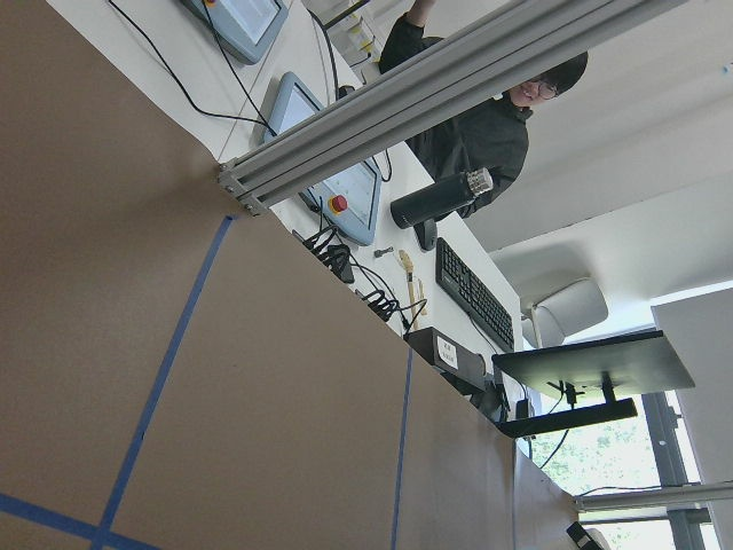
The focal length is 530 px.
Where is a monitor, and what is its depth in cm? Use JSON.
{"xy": [247, 25], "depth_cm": 90.4}
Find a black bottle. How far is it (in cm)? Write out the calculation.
Pixel: (454, 191)
Endpoints: (393, 218), (490, 176)
Size in pixels = √((490 − 393)² + (218 − 176)²) = 106 px
Actual size ≈ 23.1 cm
Distance = focal length × actual size ÷ size in pixels = 530 × 23.1 ÷ 106 = 115.5 cm
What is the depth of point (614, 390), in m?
1.233
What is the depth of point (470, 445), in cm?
95.6
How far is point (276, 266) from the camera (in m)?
0.661
